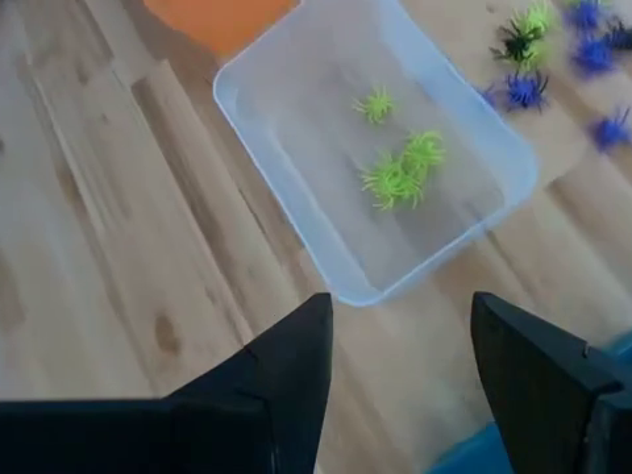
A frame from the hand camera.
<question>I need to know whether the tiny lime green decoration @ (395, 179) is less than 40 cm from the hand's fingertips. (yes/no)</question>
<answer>yes</answer>
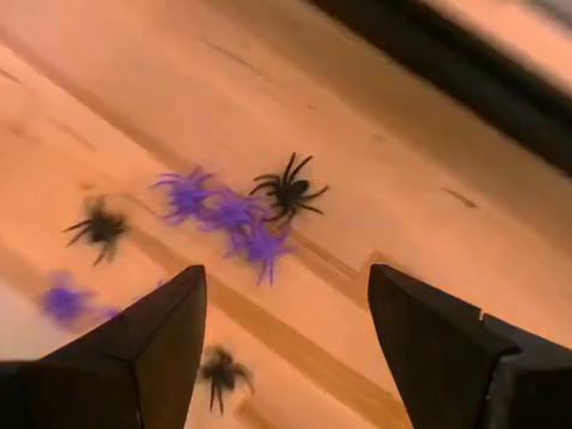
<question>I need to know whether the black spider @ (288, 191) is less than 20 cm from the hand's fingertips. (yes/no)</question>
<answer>yes</answer>
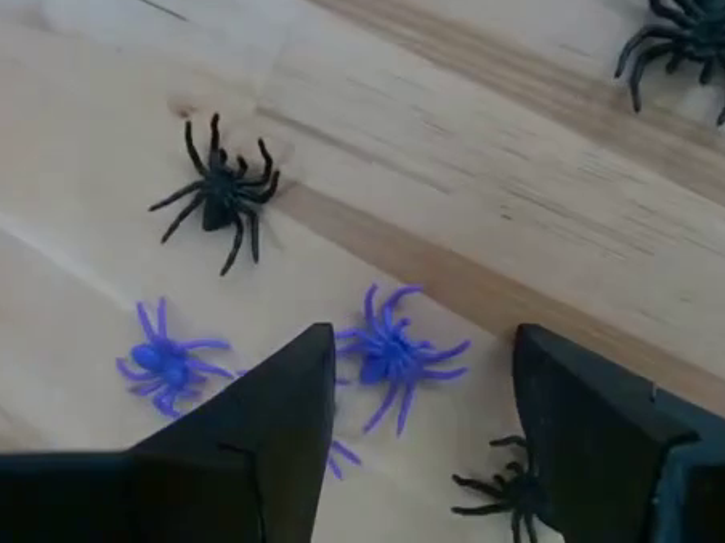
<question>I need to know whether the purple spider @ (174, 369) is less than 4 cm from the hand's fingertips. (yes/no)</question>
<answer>no</answer>
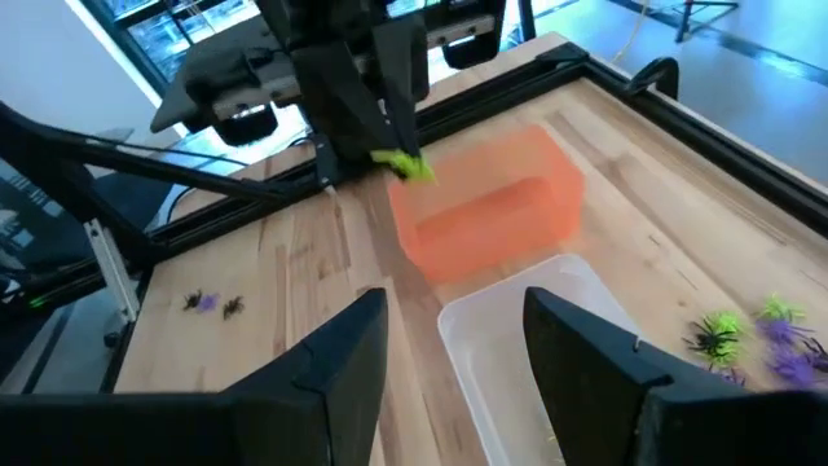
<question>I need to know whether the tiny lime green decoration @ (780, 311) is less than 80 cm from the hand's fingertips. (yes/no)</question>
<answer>yes</answer>
